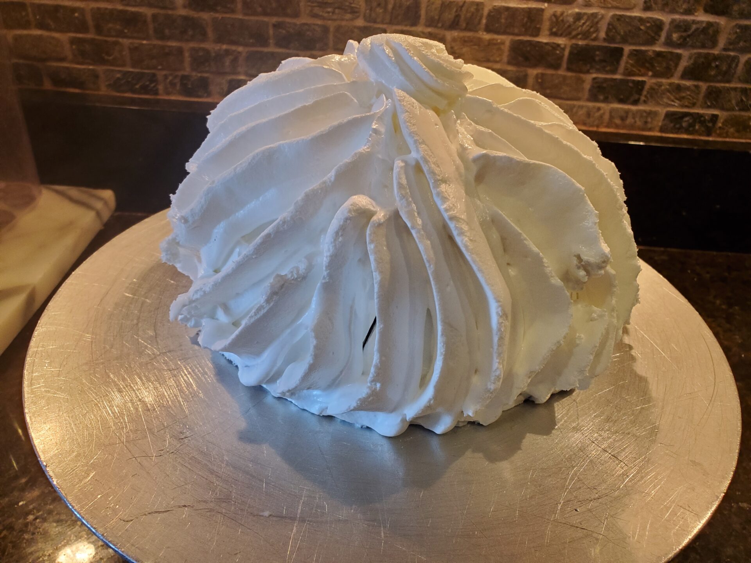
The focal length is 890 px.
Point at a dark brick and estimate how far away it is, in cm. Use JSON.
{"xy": [616, 90], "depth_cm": 80.5}
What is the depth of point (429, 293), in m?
0.491
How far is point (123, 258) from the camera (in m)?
0.620
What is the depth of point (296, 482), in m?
0.468
